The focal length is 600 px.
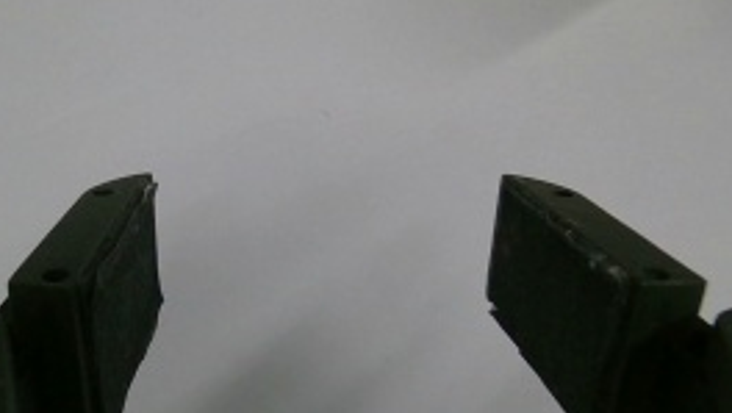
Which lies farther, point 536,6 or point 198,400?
point 536,6

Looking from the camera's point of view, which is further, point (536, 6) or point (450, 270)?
point (536, 6)

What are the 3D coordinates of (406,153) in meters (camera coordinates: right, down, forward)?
(0.011, -0.015, 0.174)

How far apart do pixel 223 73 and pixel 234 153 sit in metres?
0.031

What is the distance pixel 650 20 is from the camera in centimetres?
23.5

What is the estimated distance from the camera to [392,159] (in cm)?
17.2

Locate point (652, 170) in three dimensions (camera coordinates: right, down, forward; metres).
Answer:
(0.084, -0.011, 0.191)

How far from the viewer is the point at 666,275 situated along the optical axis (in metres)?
0.080

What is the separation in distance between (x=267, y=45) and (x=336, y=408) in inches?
4.47

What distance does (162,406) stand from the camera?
120 mm

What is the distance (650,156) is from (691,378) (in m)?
0.130

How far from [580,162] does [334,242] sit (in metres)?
0.081

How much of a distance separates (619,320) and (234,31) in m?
0.149

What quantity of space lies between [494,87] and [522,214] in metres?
0.106

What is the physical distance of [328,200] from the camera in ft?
0.522

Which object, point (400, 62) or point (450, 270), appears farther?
point (400, 62)

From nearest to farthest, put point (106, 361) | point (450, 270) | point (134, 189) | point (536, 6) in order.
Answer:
1. point (106, 361)
2. point (134, 189)
3. point (450, 270)
4. point (536, 6)

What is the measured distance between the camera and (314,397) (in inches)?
5.08

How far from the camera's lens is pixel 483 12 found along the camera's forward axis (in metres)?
0.218

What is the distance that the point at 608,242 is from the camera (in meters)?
0.087

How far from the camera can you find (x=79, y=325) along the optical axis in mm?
68

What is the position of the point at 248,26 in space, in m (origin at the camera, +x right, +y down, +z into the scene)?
(-0.038, -0.058, 0.191)

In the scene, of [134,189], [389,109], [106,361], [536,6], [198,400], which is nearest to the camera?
[106,361]
